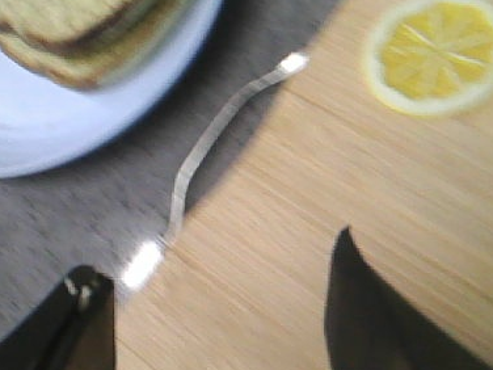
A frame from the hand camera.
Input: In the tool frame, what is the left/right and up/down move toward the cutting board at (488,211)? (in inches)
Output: right 4.2 in, down 1.8 in
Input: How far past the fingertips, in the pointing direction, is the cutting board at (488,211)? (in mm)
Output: 127 mm
